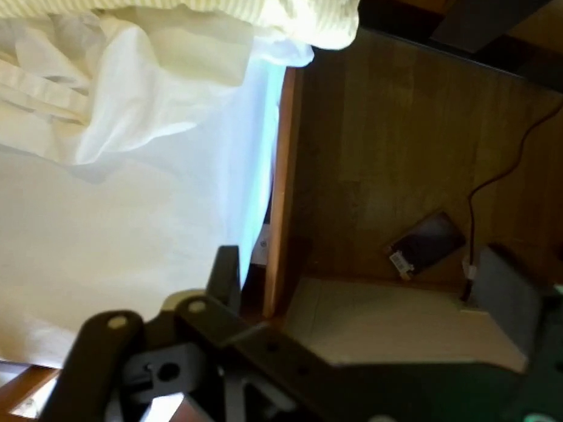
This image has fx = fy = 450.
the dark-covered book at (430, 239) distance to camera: 119 cm.
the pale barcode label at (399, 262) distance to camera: 121 cm.
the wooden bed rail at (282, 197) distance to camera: 66 cm.
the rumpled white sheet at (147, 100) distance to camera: 40 cm.
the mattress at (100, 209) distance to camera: 44 cm.
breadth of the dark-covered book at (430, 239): 12 cm.
